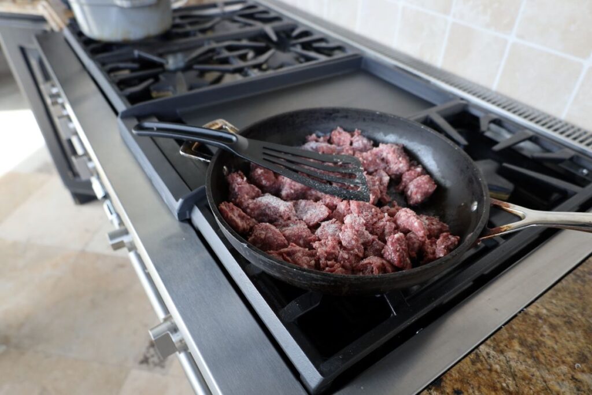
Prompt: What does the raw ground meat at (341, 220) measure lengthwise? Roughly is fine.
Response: 11 in.

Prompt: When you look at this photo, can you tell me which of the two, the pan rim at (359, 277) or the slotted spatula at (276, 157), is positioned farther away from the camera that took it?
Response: The slotted spatula.

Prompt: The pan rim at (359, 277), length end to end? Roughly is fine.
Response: 11 in.

